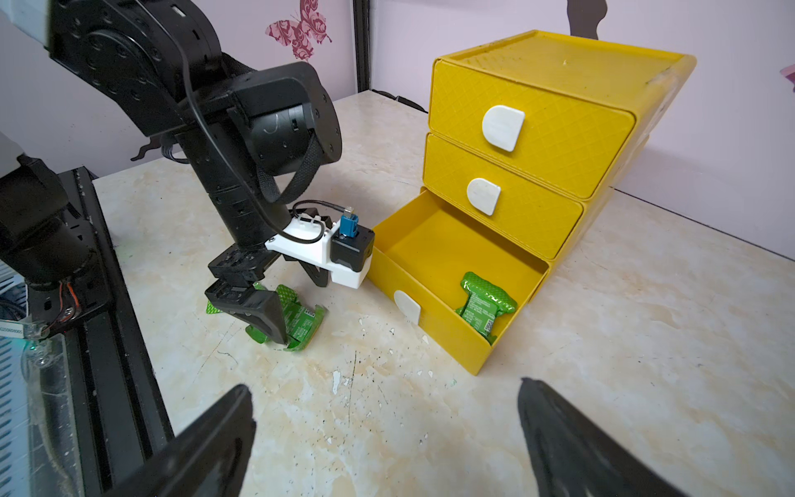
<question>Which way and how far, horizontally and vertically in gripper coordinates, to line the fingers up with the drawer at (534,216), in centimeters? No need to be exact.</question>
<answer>right: 15 and down: 2</answer>
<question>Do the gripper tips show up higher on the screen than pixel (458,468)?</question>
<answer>yes</answer>
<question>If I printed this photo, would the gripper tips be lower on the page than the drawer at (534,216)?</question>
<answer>yes</answer>
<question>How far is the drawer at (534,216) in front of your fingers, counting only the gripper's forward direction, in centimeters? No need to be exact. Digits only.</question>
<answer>20</answer>
